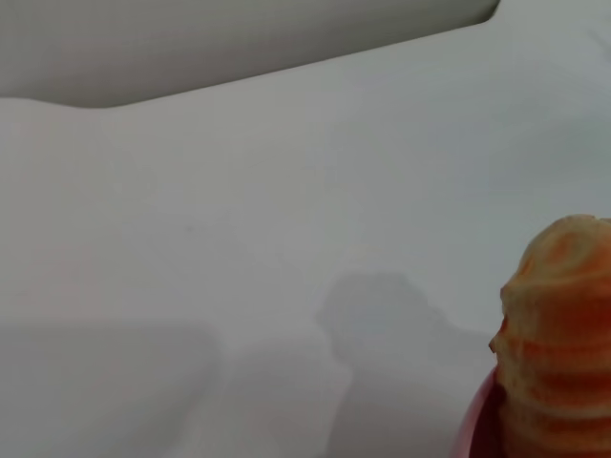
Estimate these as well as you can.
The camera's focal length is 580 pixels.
The z-distance from the camera to the surface at (477, 82) is 412 millimeters.
Relative to the camera, the surface at (182, 346) sits at a depth of 256 millimeters.
The surface at (477, 82) and the surface at (247, 127) sit about 178 millimeters from each other.
The distance from the camera to the surface at (247, 127) exceeds that to the surface at (55, 214) by 60 millimeters.
Along the camera's viewing axis, the surface at (309, 414) is 253 millimeters out.
Between the surface at (447, 78) and the surface at (431, 323), the one more in the foreground is the surface at (431, 323).
